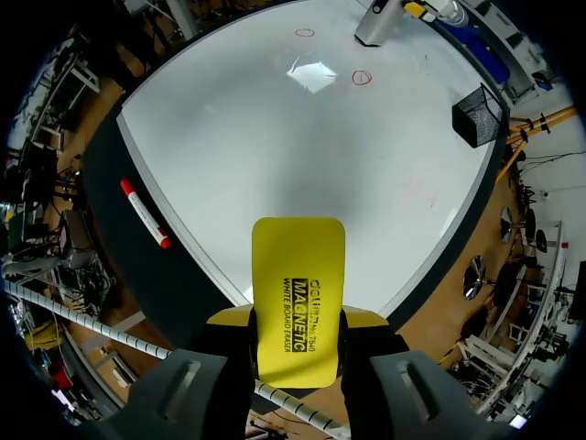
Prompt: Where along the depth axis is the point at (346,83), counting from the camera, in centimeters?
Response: ~22.5 cm

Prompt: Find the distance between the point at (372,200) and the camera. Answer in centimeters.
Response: ~22.3 cm

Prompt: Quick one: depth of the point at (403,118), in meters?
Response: ~0.227 m

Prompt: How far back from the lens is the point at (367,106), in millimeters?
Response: ~225 mm

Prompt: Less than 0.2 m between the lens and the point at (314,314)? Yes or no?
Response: Yes

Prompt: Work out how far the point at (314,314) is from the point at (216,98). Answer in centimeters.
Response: ~28.8 cm

